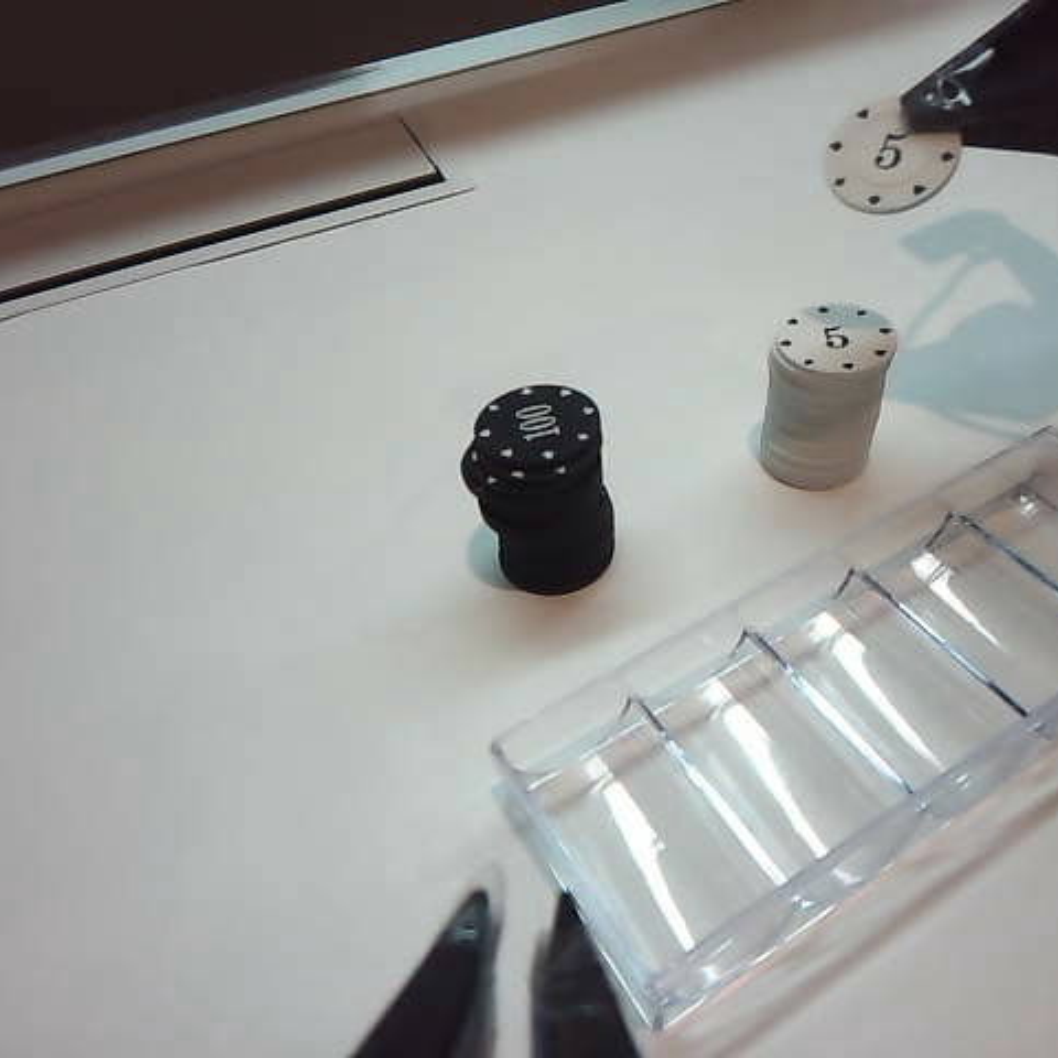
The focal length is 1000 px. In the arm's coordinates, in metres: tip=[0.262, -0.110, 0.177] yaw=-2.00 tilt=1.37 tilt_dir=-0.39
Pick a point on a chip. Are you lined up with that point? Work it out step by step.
Chip: pixel (891, 157)
Going straight down, the gripper lands: below the image
Gap right in the image ≈ 0.081 m
Gap up in the image ≈ 0.239 m
Image right, in the arm's axes = (cos(yaw), sin(yaw)) = (cos(-2.00), sin(-2.00)) = (-0.416, -0.909)
Image up, in the arm's axes = (-sin(yaw), cos(yaw)) = (0.909, -0.416)
Move = gap right × image right + gap up × image up = 0.081 × (-0.416, -0.909) + 0.239 × (0.909, -0.416) = (0.184, -0.173) m
New position = tip + move = (0.262, -0.110) + (0.184, -0.173) = (0.446, -0.283) m
Length of the move = √(0.184² + (-0.173)²) = 0.253 m
Lined up (within 0.02 m)? 0.253 ≥ 0.02, so no
